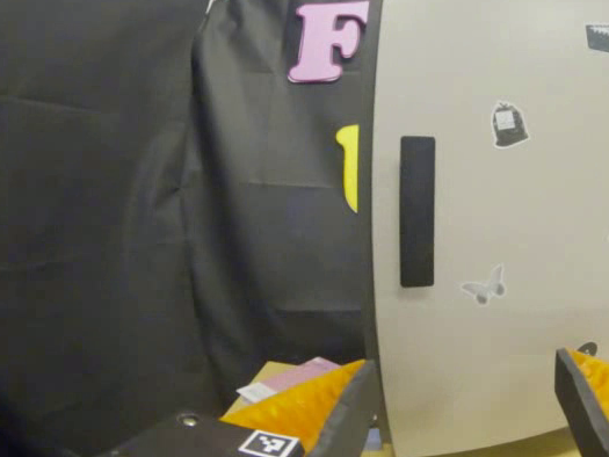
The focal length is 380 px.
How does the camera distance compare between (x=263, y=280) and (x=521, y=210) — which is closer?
(x=521, y=210)

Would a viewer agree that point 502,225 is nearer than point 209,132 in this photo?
Yes

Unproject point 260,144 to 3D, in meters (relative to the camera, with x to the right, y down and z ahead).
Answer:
(-0.125, -0.241, 0.962)

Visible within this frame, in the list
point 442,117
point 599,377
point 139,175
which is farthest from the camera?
point 139,175

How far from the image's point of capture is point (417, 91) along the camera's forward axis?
18.1 cm

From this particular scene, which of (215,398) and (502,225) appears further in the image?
(215,398)

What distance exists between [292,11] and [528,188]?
1.136 meters

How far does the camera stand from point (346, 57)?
1.007 metres

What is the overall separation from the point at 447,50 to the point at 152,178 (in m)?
0.903

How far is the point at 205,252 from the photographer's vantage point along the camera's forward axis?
3.133ft

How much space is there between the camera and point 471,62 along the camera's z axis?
0.172m

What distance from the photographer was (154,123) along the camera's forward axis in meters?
0.931

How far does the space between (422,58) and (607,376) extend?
19.7 centimetres

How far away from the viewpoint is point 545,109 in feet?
0.549

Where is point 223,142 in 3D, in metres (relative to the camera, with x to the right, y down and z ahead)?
(-0.230, -0.246, 0.971)

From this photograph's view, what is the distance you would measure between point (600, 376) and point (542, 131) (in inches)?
6.12

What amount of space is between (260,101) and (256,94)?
0.026 m

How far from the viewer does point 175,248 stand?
3.071 feet

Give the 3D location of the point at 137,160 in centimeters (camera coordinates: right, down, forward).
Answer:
(-45.3, -16.7, 89.6)

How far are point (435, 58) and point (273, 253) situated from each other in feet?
2.752

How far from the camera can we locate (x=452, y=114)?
18.0cm

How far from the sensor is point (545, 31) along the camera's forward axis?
0.157 metres

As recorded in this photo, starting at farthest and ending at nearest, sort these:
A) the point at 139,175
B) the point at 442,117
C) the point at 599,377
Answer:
the point at 139,175 > the point at 442,117 > the point at 599,377
